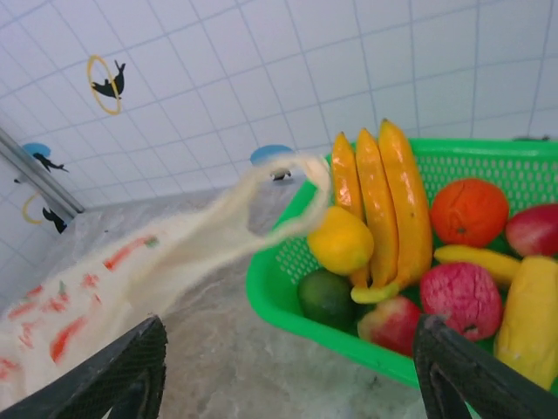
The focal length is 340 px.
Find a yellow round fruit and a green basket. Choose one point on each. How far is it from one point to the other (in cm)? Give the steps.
Yellow round fruit: at (342, 243), depth: about 34.1 cm
Green basket: at (521, 168), depth: about 34.3 cm
Difference in the image plane: about 19.9 cm
Depth difference = 34.3 - 34.1 = 0.2 cm
Straight-line distance = sqrt(difference in the image plane^2 + depth difference^2) = sqrt(19.9^2 + 0.2^2) = 19.9 cm
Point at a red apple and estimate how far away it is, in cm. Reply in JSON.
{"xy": [388, 326], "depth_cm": 30.4}
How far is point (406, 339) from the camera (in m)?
0.299
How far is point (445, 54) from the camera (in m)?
0.433
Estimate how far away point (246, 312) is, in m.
0.438
